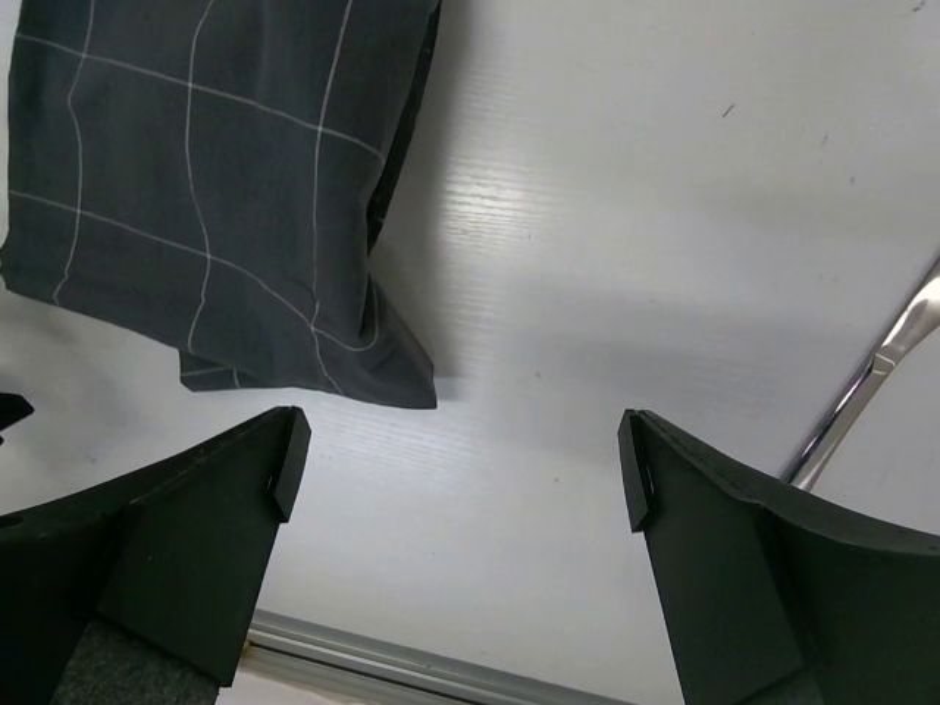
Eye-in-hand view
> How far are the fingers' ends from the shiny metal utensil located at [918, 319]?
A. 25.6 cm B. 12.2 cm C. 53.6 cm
A
